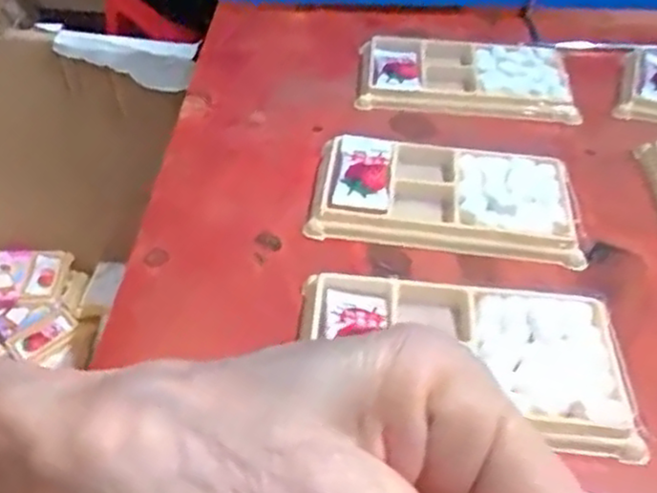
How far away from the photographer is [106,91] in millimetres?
659

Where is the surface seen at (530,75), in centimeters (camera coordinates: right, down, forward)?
(13.3, -11.3, 47.3)

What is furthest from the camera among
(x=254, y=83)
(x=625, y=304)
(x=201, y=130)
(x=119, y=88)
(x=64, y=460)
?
(x=119, y=88)

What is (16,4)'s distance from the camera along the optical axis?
4.502 feet

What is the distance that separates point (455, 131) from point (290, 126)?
10.6 cm

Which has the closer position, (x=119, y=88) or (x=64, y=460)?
(x=64, y=460)

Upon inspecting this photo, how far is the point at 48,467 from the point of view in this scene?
0.126 metres

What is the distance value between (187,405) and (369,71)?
0.362m

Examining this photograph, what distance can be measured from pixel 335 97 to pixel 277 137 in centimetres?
6.7

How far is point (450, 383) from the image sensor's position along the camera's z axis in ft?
0.433

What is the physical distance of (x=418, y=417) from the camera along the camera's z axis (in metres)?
0.131

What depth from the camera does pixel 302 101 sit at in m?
0.464

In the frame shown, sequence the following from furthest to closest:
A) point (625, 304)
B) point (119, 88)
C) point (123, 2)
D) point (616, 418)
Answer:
point (123, 2) → point (119, 88) → point (625, 304) → point (616, 418)

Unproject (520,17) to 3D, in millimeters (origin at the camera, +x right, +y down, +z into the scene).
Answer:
(153, -183, 572)

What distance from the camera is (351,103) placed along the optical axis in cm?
46.6

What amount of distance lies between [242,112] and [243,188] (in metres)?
0.074

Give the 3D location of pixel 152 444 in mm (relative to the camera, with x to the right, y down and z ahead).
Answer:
(-31, 35, 122)

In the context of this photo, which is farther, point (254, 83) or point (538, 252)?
point (254, 83)

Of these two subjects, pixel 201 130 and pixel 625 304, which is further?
pixel 201 130

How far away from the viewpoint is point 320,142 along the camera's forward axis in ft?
1.389

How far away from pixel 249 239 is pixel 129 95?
0.343 m

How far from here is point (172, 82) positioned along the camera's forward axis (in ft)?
2.038

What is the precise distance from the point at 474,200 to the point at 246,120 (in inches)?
6.09
